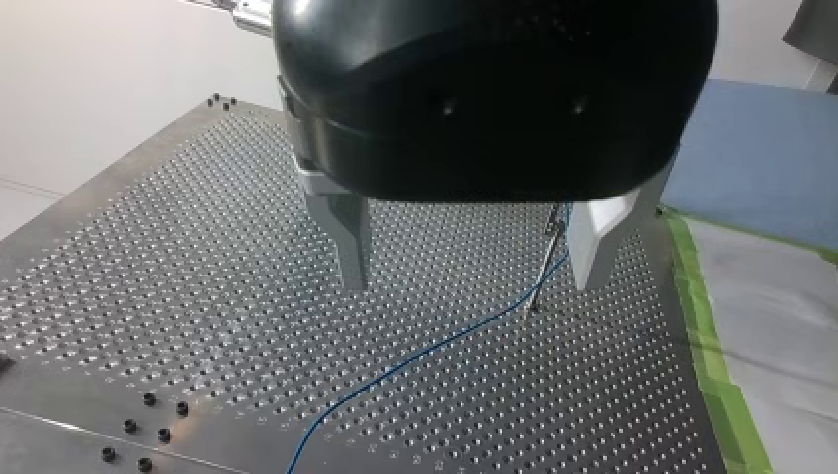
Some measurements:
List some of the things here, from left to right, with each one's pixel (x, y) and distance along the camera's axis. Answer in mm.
- thin metal rod: [554, 226]; 675 mm
- green tape: [742, 451]; 606 mm

